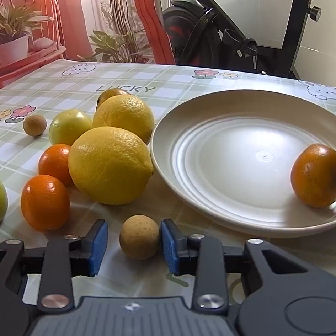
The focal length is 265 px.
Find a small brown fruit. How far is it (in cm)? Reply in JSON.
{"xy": [35, 125], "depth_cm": 30.1}
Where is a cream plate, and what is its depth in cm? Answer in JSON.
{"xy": [223, 111], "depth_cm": 27.2}
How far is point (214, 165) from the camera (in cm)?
21.4
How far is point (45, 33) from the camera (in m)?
0.891
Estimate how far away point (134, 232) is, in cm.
12.7
